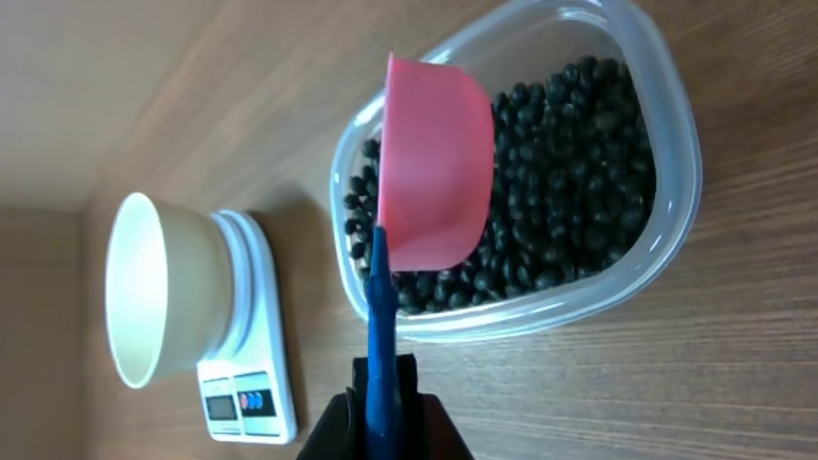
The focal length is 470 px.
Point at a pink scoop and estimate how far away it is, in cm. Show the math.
Pixel: (437, 130)
Edges: (381, 162), (492, 169)
Size in pixels = √((492 − 381)² + (169 − 162)²) = 111 px
Actual size ≈ 3.4 cm
Depth = focal length × actual size / size in pixels = 470 × 3.4 / 111 = 14.4 cm
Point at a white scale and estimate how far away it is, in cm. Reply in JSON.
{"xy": [247, 405], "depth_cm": 42.0}
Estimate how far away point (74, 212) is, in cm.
105.0
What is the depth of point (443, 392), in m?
0.285
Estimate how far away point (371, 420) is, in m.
0.077
